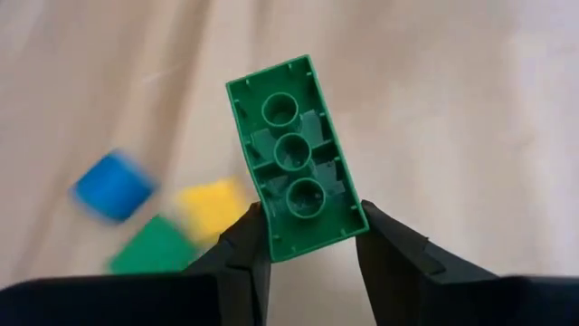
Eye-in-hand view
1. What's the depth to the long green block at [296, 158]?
9.8 centimetres.
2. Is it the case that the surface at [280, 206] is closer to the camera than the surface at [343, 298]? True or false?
True.
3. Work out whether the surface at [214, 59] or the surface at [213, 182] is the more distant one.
The surface at [214, 59].
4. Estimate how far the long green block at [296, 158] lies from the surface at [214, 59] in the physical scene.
15.4 centimetres.
